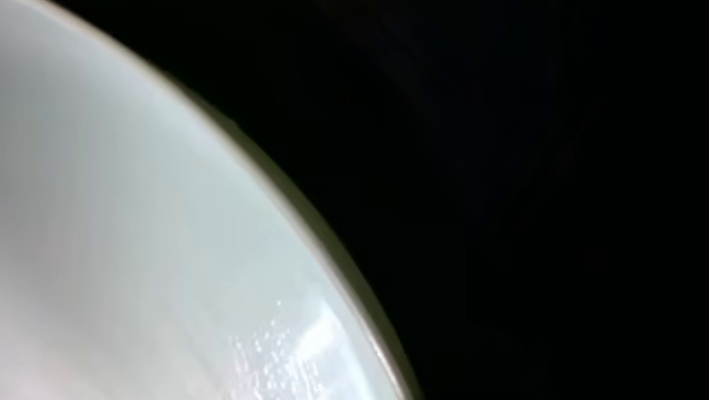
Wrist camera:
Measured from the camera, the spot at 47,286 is 0.13 m away.
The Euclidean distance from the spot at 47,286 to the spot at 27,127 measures 0.03 m.
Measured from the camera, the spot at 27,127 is 0.12 m away.
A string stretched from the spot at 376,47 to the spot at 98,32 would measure 0.04 m.
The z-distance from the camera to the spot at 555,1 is 0.09 m.
